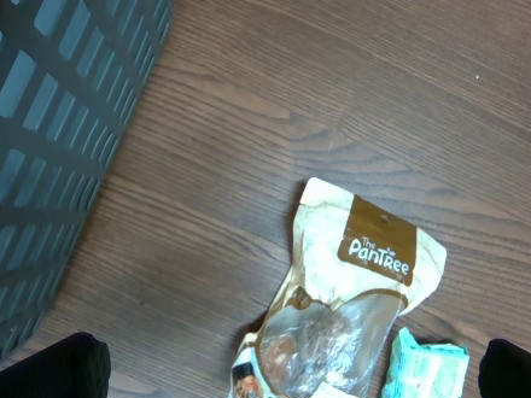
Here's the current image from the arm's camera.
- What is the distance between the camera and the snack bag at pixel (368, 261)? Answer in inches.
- 13.0 inches
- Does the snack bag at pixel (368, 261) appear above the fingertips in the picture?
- yes
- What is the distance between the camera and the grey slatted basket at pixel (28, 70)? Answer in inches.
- 6.4 inches
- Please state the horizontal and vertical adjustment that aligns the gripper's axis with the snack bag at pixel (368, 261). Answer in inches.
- right 2.6 inches / down 4.2 inches
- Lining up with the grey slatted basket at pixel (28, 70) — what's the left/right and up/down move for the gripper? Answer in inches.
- left 4.4 inches / up 2.2 inches
